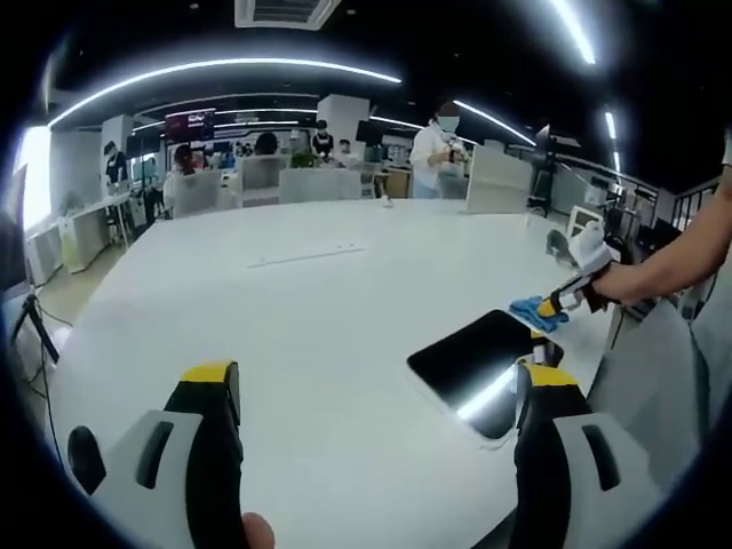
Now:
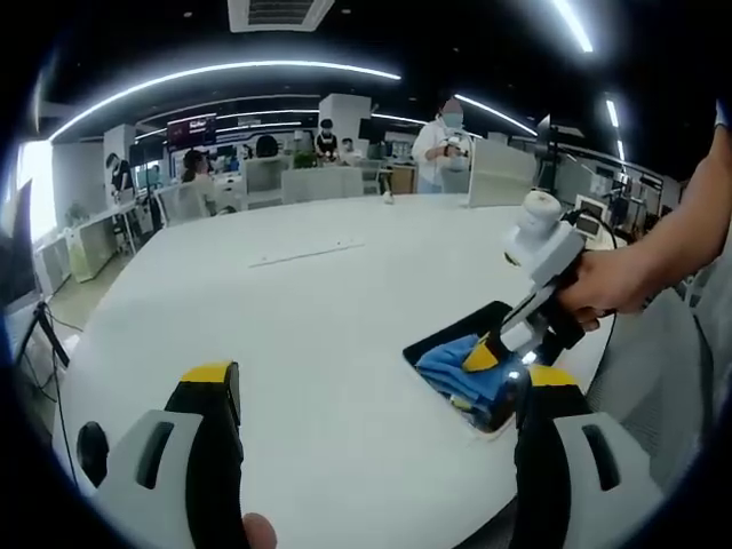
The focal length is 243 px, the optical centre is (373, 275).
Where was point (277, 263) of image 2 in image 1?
[275, 264]
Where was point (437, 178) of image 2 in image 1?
[436, 184]
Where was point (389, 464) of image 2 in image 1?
[397, 471]
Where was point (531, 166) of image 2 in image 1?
[528, 175]
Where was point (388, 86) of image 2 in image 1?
[388, 89]
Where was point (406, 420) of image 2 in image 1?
[412, 427]
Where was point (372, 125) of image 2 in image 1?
[369, 127]
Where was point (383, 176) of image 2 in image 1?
[379, 179]
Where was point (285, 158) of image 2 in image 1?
[282, 157]
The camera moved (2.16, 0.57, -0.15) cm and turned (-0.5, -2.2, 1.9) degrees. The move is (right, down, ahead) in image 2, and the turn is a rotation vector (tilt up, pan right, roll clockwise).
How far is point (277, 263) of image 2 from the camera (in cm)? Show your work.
Same point in image 1: (275, 264)
Lens distortion: small
Corrected for the turn = (275, 264) rotated by (0.5, 2.2, -1.9) degrees = (285, 265)
Disparity in x = 285 - 277 = 8 px, too small to triangulate
Depth by eye: about 61.5 cm
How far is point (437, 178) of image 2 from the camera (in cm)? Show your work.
Same point in image 1: (436, 184)
Lens distortion: too large to triangulate
Depth by eye: about 157.7 cm
